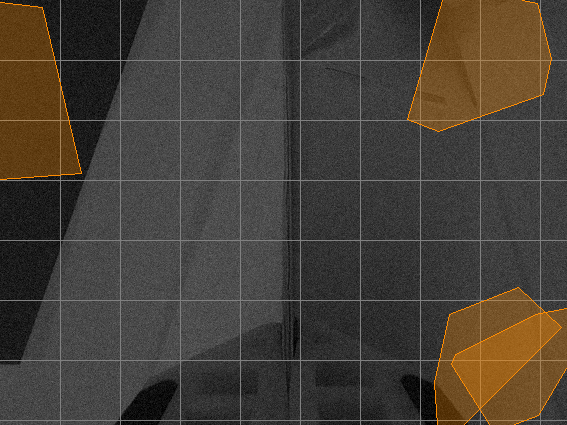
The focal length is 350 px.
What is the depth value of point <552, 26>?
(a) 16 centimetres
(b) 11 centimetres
(a) 16 centimetres
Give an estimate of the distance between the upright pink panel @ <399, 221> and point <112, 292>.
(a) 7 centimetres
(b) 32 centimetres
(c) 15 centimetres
(b) 32 centimetres
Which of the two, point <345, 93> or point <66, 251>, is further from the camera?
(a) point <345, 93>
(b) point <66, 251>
(b) point <66, 251>
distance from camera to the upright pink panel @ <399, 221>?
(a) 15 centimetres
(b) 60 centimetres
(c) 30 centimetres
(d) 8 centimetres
(a) 15 centimetres
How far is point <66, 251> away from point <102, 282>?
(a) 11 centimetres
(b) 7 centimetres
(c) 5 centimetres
(c) 5 centimetres
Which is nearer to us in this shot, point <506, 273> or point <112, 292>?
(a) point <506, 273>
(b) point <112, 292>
(a) point <506, 273>
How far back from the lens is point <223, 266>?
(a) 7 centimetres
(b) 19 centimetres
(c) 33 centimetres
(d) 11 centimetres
(c) 33 centimetres
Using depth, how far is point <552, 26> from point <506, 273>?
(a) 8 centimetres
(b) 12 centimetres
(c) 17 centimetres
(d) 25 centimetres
(b) 12 centimetres
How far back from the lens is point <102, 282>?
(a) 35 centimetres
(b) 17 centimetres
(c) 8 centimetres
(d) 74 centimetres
(a) 35 centimetres
